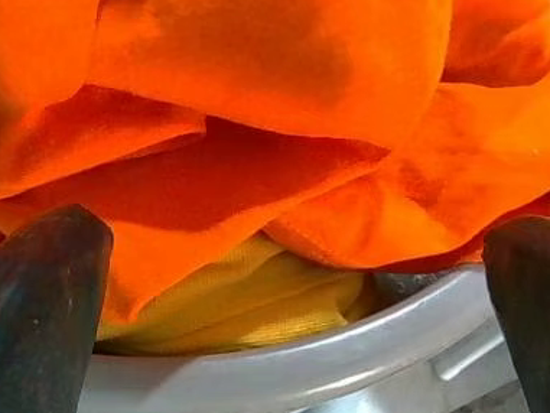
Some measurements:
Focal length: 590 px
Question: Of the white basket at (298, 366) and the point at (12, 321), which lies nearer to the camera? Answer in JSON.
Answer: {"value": "point at (12, 321)"}

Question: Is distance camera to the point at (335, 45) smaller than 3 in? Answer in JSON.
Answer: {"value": false}

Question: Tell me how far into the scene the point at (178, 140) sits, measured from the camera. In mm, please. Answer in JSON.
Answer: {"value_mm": 137}

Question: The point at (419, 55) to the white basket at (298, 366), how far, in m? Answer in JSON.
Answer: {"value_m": 0.074}

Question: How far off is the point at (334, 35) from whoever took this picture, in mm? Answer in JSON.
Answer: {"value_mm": 108}

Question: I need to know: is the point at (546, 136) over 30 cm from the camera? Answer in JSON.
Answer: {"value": false}

